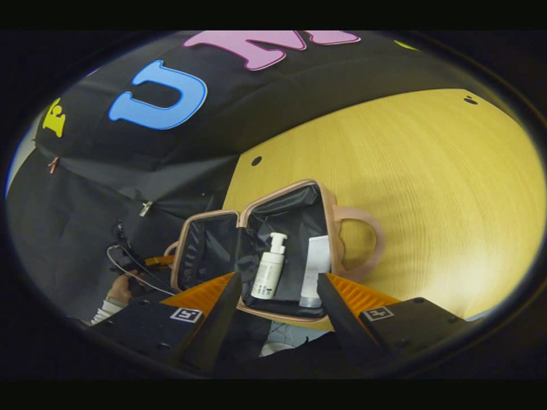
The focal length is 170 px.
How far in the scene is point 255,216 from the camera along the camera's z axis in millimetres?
388

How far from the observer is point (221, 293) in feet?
0.338

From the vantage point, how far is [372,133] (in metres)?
0.335

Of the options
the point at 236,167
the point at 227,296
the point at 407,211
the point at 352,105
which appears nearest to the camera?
the point at 227,296

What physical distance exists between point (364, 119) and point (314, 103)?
7.33 inches

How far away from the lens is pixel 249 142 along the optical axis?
2.091 feet

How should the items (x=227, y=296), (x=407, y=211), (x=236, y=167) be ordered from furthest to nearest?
(x=236, y=167), (x=407, y=211), (x=227, y=296)

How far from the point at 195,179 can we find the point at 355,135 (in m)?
0.636

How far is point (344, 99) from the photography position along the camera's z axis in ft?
1.362

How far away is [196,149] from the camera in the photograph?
0.588 metres

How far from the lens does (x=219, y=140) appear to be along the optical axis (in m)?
0.596

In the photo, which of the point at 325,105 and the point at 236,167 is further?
the point at 236,167

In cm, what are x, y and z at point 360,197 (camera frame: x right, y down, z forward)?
(16.3, -1.9, 29.5)

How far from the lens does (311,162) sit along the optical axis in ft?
1.394

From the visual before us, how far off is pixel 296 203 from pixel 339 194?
0.298 ft

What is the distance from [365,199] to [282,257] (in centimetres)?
19.7

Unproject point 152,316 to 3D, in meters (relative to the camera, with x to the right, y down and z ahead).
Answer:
(-0.063, 0.063, 0.049)

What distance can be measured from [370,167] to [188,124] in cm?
57.3

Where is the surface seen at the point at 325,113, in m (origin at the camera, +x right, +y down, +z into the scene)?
(0.177, -0.366, 0.488)

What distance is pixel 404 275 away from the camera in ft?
0.585

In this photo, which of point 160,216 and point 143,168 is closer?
point 143,168

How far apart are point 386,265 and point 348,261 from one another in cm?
6.9
